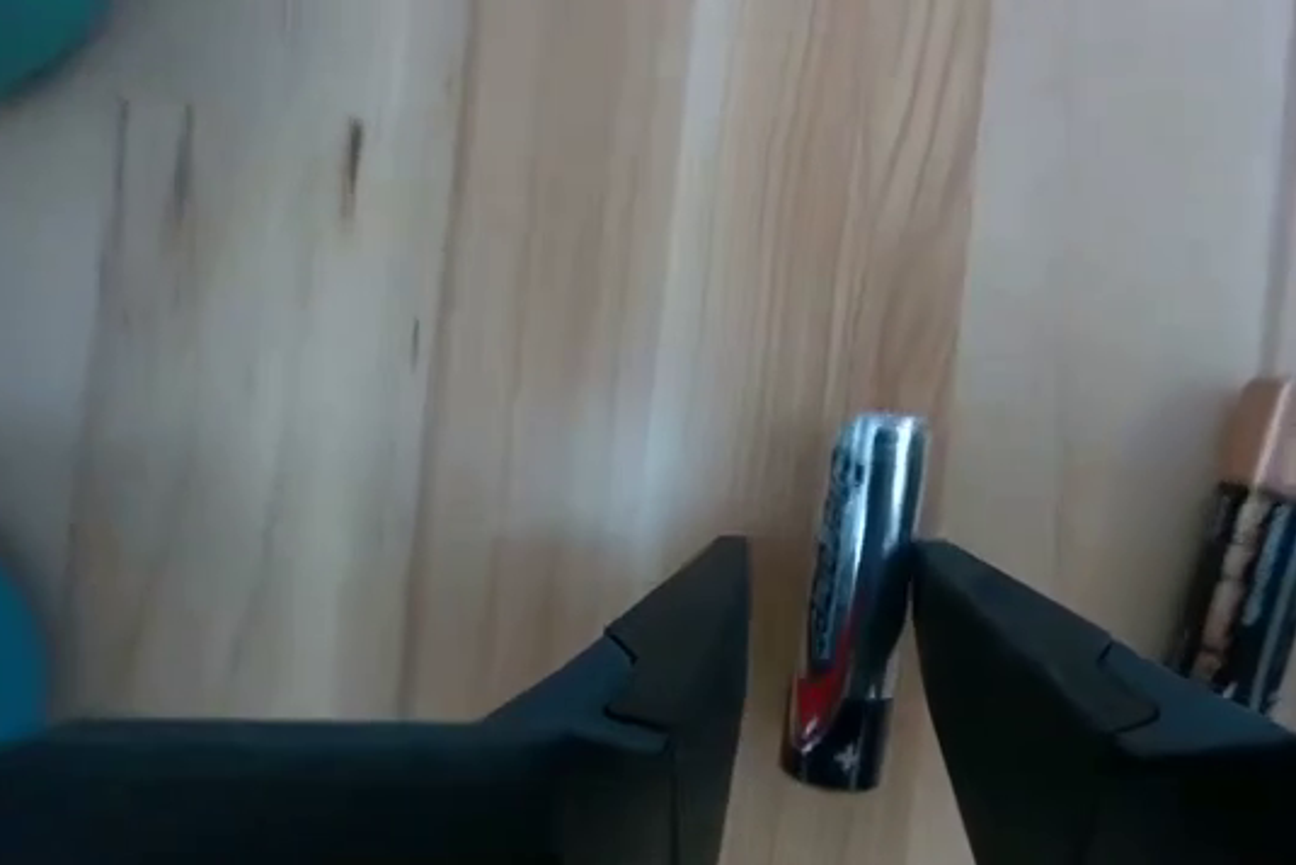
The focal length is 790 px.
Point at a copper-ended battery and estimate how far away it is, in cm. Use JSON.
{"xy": [1265, 563], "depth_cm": 10.0}
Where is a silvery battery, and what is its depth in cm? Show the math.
Pixel: (849, 589)
Edge pixels: (827, 789), (888, 416)
Apparent size = sqrt((888 - 827)**2 + (789 - 416)**2) = 378 px
Physical size ~ 4.9 cm
Depth = focal length * physical size / apparent size = 790 * 4.9 / 378 = 10.2 cm
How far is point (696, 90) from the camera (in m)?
0.116
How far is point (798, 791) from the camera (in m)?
0.113
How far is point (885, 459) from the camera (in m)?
0.100
